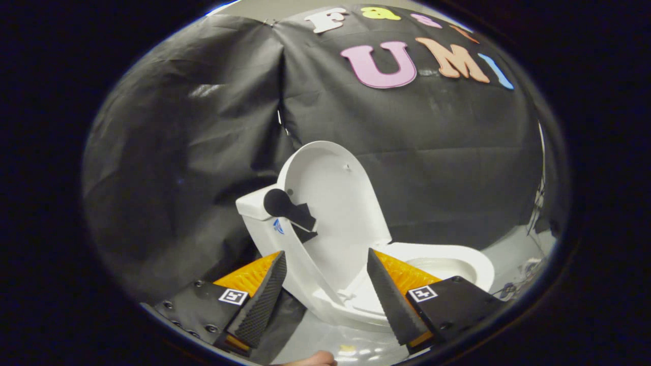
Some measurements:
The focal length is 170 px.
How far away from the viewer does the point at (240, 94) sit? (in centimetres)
Seen from the camera, the point at (240, 94) lies at a depth of 49.2 centimeters.
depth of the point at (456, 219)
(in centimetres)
The scene depth at the point at (456, 219) is 59.2 centimeters.
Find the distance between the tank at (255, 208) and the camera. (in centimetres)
In camera coordinates, the tank at (255, 208) has a depth of 28.0 centimeters.
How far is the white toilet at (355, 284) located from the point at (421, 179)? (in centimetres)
Between the white toilet at (355, 284) and the point at (421, 179), the distance is 51.1 centimeters.
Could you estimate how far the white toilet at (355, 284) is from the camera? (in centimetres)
The white toilet at (355, 284) is at a depth of 38.7 centimeters.
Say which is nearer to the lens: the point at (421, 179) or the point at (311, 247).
Between the point at (421, 179) and the point at (311, 247), the one more in the foreground is the point at (311, 247).
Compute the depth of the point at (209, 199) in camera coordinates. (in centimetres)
The range from the camera to the point at (209, 199) is 42.4 centimeters.
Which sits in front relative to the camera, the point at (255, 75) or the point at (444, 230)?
Between the point at (255, 75) and the point at (444, 230), the one more in the foreground is the point at (255, 75).
